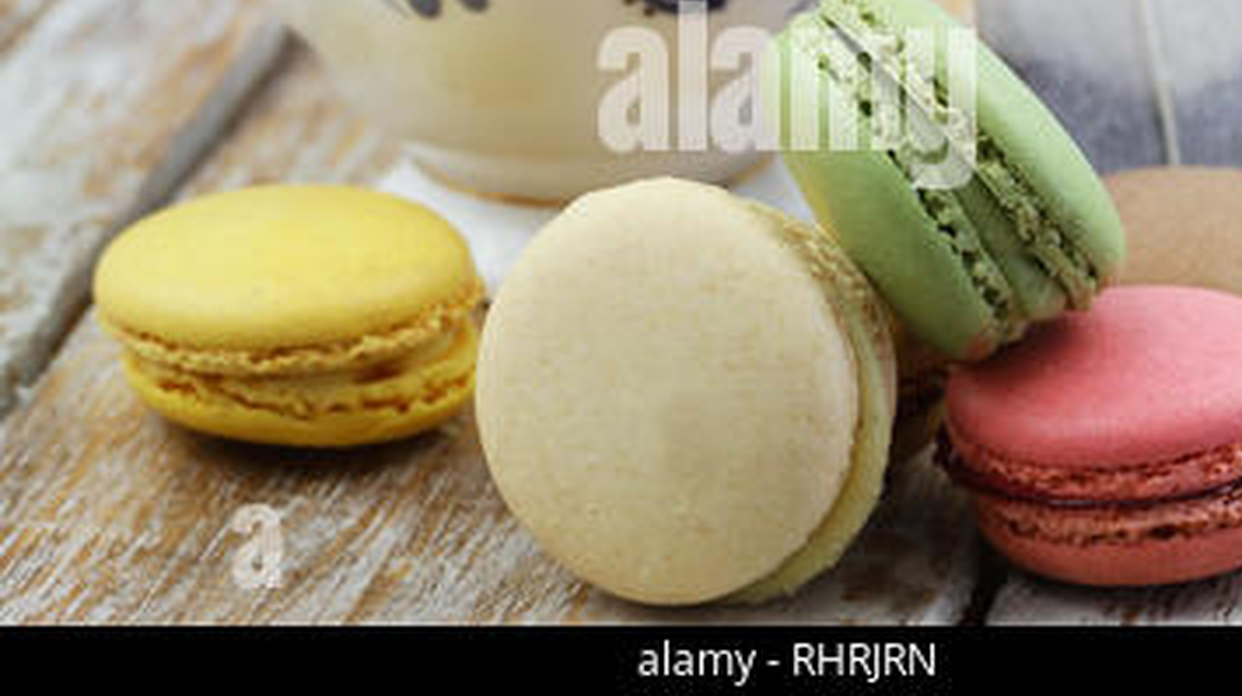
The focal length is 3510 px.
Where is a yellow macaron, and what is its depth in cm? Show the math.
Position in the image: (295, 316)
Edges: (96, 299), (474, 330)
Apparent span = sqrt((474 - 96)^2 + (330 - 299)^2) = 379 px
Actual span: about 4.2 cm
Distance = focal length * actual span / apparent span = 3510 * 4.2 / 379 = 38.9 cm
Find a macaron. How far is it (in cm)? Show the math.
Position in the image: (687, 396)
Edges: (547, 229), (830, 564)
Apparent span = sqrt((830 - 547)^2 + (564 - 229)^2) = 439 px
Actual span: about 4.5 cm
Distance = focal length * actual span / apparent span = 3510 * 4.5 / 439 = 36.0 cm
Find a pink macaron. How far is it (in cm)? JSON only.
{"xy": [1142, 438], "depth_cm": 35.7}
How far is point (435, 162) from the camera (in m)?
0.440
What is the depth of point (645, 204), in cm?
36.2
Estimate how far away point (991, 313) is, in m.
0.361
